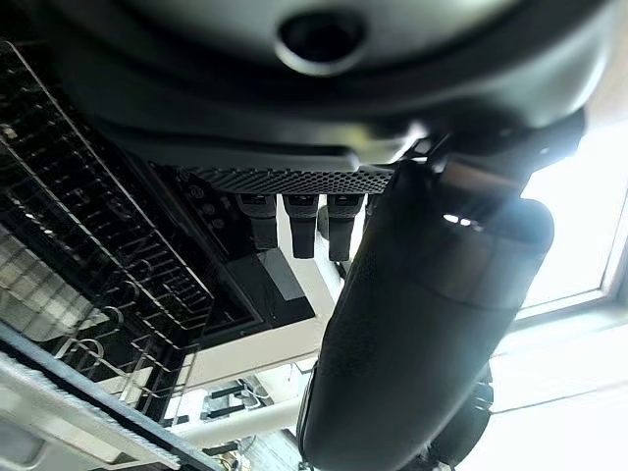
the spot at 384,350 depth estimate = 8 cm
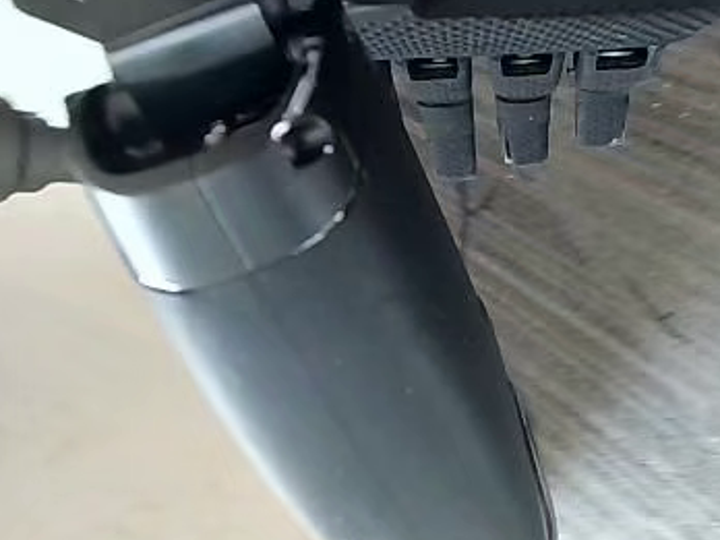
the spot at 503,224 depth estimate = 79 cm
